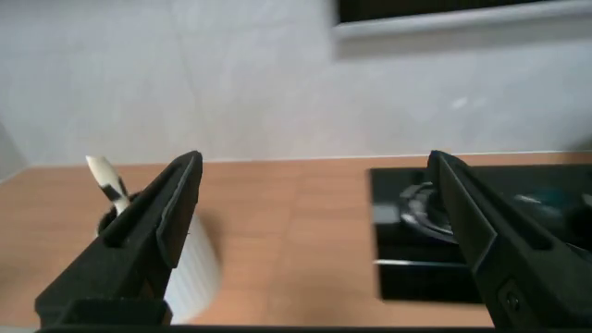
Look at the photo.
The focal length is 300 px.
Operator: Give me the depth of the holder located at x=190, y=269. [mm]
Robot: 493 mm
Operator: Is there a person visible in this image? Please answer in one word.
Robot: No
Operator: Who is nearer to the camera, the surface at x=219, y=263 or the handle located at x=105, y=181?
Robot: the handle located at x=105, y=181
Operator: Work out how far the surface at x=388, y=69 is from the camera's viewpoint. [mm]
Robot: 798 mm
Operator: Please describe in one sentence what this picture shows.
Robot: The picture shows a wooden kitchen counter with a white container holding utensils on the left and a black stove on the right, seen between the two black fingers of a gripper.
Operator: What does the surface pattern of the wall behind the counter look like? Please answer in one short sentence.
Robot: The wall is pale grey with a faint, mottled pattern.
